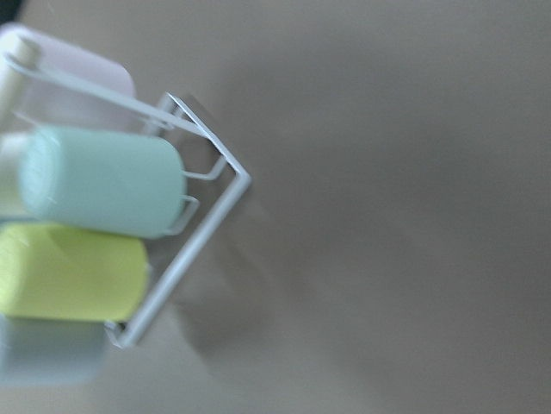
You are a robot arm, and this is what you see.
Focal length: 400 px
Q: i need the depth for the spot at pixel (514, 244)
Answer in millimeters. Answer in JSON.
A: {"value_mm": 253}
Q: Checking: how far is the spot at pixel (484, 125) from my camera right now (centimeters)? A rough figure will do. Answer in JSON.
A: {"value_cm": 27}
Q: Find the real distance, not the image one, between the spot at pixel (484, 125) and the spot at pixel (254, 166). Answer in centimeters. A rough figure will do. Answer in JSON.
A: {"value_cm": 20}
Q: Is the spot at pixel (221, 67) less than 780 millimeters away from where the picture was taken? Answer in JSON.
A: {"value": true}
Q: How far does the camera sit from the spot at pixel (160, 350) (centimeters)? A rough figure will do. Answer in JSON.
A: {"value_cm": 45}
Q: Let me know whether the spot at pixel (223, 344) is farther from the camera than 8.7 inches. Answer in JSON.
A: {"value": true}
